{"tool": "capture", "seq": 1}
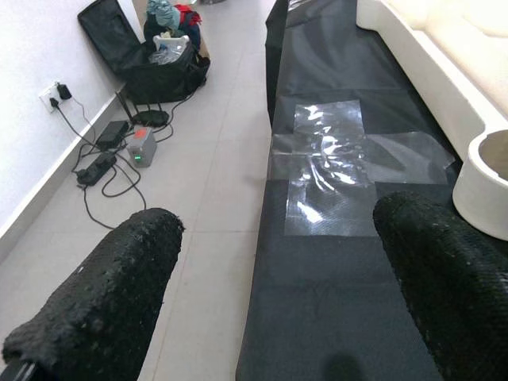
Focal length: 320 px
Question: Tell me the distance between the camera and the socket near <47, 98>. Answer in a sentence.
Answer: It's about 1352 millimeters away.

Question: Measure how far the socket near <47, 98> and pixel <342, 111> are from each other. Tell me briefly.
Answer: Somewhere around 1421 millimeters.

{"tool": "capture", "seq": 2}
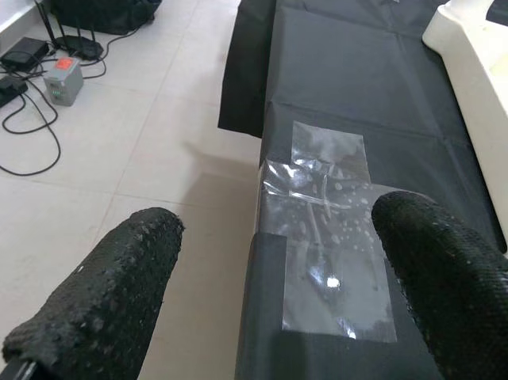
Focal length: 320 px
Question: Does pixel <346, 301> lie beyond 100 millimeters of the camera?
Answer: Yep.

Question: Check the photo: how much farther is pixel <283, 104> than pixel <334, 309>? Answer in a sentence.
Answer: It's 106 millimeters farther away.

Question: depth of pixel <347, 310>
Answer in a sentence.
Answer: It's roughly 204 millimeters from the lens.

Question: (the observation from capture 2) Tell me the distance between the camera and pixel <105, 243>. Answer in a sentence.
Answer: It's 75 millimeters away.

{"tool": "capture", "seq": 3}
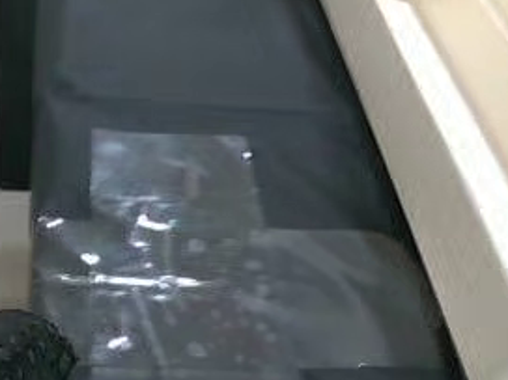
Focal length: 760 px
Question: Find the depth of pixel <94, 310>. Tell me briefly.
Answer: Depth: 250 millimeters.

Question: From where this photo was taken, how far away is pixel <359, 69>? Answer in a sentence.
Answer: That's 362 millimeters.

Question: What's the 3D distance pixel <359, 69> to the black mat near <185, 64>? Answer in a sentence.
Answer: My estimate is 82 millimeters.

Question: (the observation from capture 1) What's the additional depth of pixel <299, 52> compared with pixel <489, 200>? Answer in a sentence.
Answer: My estimate is 256 millimeters.

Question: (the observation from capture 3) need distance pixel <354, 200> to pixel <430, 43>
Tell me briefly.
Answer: Just about 119 millimeters.

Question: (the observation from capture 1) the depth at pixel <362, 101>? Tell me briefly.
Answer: Close to 348 millimeters.

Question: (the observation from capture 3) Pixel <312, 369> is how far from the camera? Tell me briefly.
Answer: About 246 millimeters from the camera.

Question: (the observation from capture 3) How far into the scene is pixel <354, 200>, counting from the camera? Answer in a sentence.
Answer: The camera is 311 millimeters from pixel <354, 200>.

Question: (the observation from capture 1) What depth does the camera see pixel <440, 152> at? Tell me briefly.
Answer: Close to 280 millimeters.

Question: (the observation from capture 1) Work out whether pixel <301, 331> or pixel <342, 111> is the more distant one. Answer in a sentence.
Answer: My answer is pixel <342, 111>.

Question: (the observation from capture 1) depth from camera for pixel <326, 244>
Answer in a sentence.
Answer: I'd say 232 millimeters.

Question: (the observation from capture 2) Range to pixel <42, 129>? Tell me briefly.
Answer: About 1112 millimeters.

